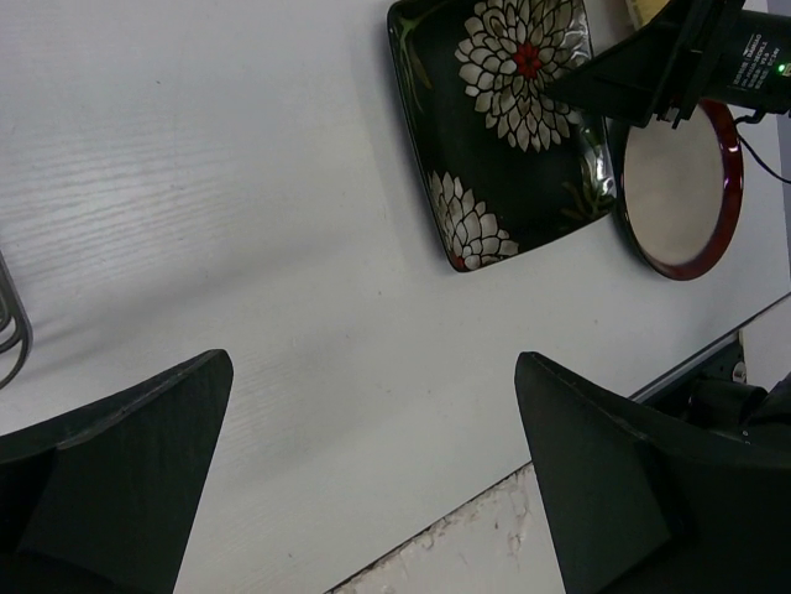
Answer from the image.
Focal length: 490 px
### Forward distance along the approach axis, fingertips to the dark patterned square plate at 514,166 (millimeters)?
About 248 mm

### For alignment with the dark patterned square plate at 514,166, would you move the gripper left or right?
Right

